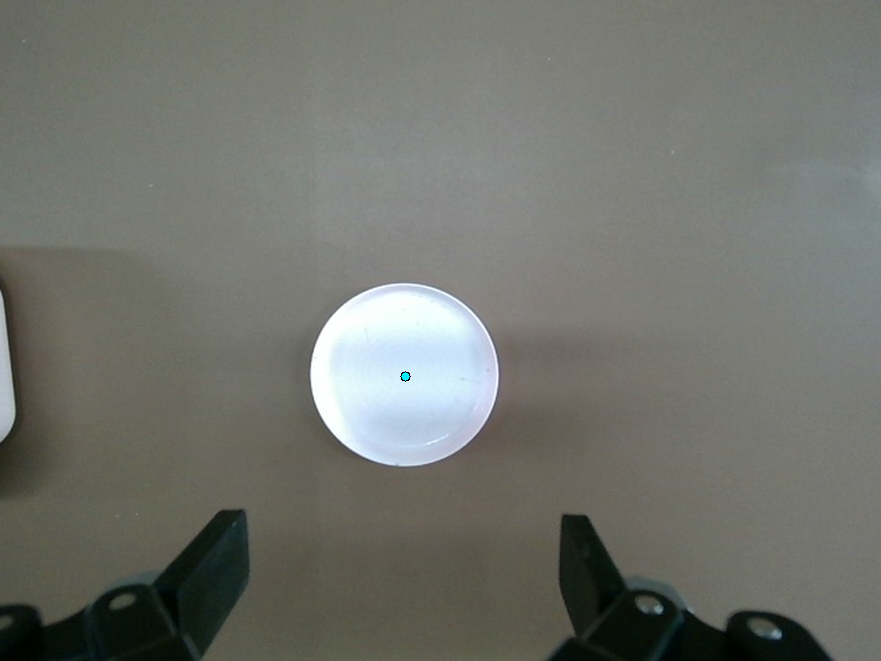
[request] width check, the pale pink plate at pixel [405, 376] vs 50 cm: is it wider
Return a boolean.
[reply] False
